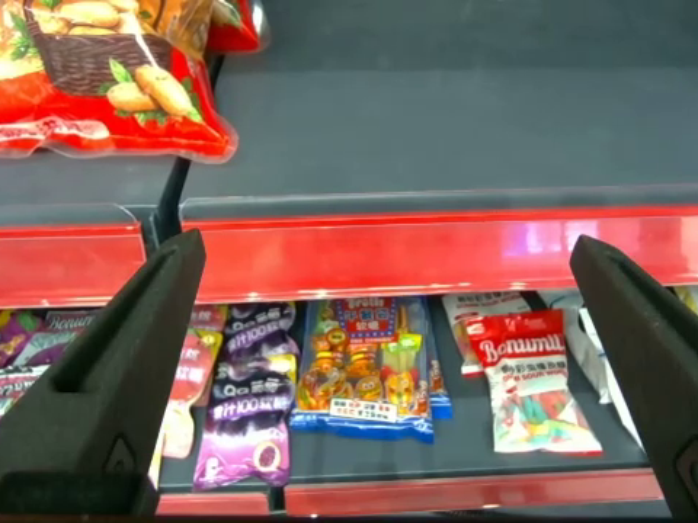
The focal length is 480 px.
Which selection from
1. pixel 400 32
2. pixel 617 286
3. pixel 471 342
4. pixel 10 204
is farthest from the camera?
pixel 471 342

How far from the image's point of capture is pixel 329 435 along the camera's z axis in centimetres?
47.8

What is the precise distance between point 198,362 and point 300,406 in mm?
133

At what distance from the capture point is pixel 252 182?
0.773 feet

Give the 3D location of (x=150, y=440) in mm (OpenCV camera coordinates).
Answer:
(-38, 34, 90)

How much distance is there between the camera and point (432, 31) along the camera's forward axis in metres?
0.35

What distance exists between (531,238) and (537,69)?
0.14 meters

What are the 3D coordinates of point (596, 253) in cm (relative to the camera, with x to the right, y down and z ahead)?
(5.9, -0.2, 11.2)

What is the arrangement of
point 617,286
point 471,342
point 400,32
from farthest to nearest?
1. point 471,342
2. point 400,32
3. point 617,286

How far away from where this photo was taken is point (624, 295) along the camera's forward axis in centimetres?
9.9

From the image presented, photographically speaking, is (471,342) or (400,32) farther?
(471,342)

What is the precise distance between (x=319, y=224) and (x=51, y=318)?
1.668ft

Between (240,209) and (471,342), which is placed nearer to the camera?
(240,209)

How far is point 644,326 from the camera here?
3.58 inches

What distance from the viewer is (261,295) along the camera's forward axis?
25.2 cm

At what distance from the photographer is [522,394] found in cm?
50.2

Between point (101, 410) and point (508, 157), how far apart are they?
0.23m

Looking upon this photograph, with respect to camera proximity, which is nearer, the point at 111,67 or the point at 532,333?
the point at 111,67

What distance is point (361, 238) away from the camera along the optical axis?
234 mm

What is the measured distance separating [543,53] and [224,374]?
1.422 feet

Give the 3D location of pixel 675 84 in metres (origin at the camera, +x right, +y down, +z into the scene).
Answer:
(0.203, -0.110, 0.292)

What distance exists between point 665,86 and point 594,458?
35.4 cm

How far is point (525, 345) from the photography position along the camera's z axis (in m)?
0.54
